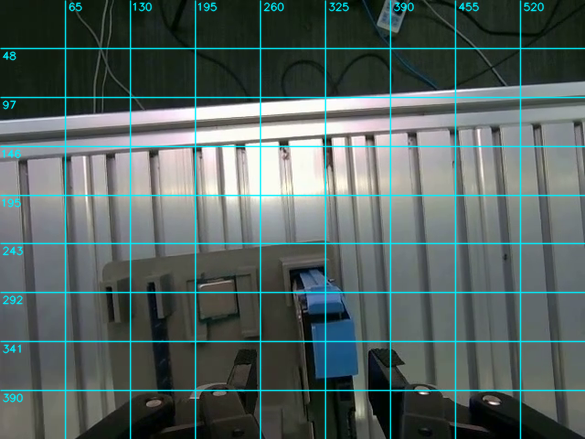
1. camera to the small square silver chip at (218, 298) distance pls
31.1 cm
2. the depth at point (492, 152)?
33.8 cm
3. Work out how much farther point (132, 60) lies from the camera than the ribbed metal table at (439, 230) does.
84.4 cm
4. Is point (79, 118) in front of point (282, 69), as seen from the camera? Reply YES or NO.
YES
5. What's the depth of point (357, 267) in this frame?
33.5 cm
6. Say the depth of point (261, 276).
32.0 cm
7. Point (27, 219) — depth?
33.2 cm
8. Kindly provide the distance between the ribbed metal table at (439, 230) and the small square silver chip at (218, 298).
21.0 cm
